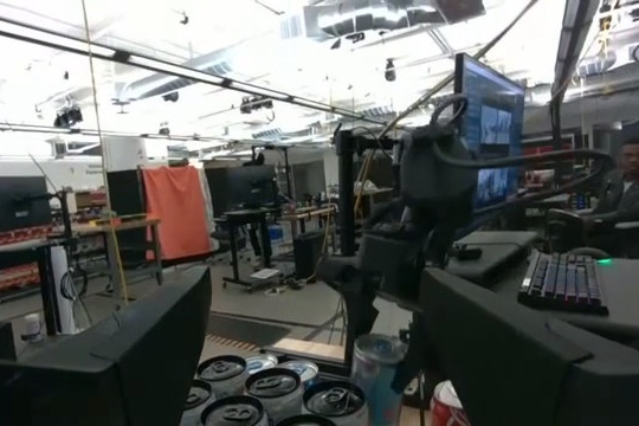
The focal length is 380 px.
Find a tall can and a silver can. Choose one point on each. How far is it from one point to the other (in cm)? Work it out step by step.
Tall can: at (334, 397), depth ≈ 33.2 cm
Silver can: at (273, 386), depth ≈ 36.1 cm
Gap across the image ≈ 5.3 cm
Depth gap = 36.1 - 33.2 = 2.9 cm
Straight-line distance = sqrt(gap across the image^2 + depth gap^2) = sqrt(5.3^2 + 2.9^2) = 6.0 cm
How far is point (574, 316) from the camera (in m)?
0.768
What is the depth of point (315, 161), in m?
5.467
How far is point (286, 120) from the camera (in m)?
5.537
